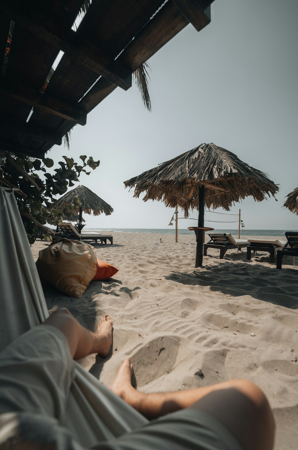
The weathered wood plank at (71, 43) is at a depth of 2228 millimeters.
